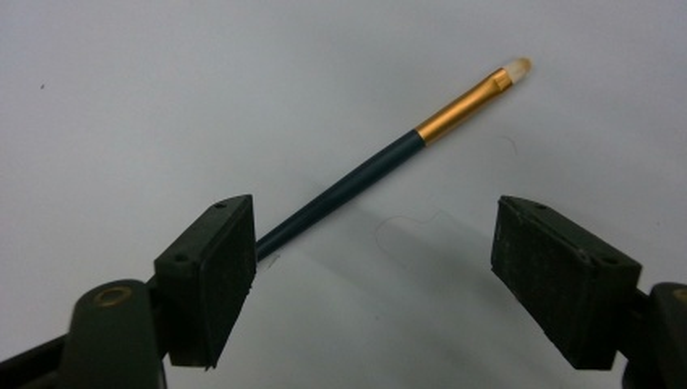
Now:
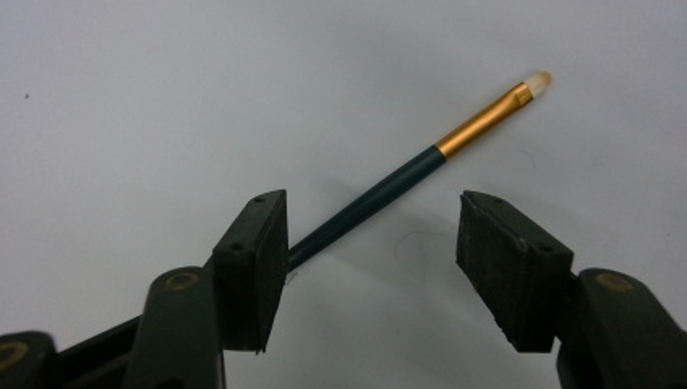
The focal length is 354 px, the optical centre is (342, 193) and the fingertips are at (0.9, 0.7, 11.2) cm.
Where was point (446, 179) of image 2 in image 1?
[426, 163]
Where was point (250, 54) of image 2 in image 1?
[239, 48]
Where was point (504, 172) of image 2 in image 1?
[485, 157]
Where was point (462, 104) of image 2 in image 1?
[443, 91]
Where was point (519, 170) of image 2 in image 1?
[500, 156]
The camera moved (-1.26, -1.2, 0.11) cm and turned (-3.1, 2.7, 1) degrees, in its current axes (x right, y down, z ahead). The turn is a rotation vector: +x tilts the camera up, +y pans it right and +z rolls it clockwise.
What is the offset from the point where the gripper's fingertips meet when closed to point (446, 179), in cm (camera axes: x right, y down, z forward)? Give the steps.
Same point in image 1: (426, 163)
Lens distortion: small
Without the rotation = (426, 163) rotated by (3.1, -2.7, -1) degrees = (408, 143)
Disparity in x = 408 - 446 = -38 px
Pixels from centre = 408 - 342 = 66 px
Depth = (focal length * move right - pixels from centre * move ahead) / disparity = (354 * (-1.26) - 66 * 0.11) / (-38) = (-446.04 - 7.26) / (-38) = -453.3 / (-38) = 11.9 cm
Right of the camera = (x - centre x) * depth / focal length = (446 - 342) * 11.9 / 354 = 3.5 cm
Down from the camera = (y - centre y) * depth / focal length = (179 - 193) * 11.9 / 354 = -0.5 cm
Offset = (right, down, depth) - fingertips = (3.5, -0.5, 11.9) - (0.9, 0.7, 11.2) = (2.6, -1.2, 0.7) cm
Is that point where the fingertips would close? maybe
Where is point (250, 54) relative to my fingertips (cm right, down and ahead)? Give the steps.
Same point in image 1: (239, 48)
Lens distortion: small
Without the rotation = (239, 48) rotated by (3.1, -2.7, -1) degrees = (215, 25)
Disparity in x = 215 - 250 = -35 px
Pixels from centre = 215 - 342 = -127 px
Depth = (focal length * move right - pixels from centre * move ahead) / disparity = (354 * (-1.26) - (-127) * 0.11) / (-35) = (-446.04 - (-13.97)) / (-35) = -432.07 / (-35) = 12.3 cm
Right of the camera = (x - centre x) * depth / focal length = (250 - 342) * 12.3 / 354 = -3.2 cm
Down from the camera = (y - centre y) * depth / focal length = (54 - 193) * 12.3 / 354 = -4.8 cm
Offset = (right, down, depth) - fingertips = (-3.2, -4.8, 12.3) - (0.9, 0.7, 11.2) = (-4.1, -5.5, 1.1) cm
Is that point where the fingertips would close? no
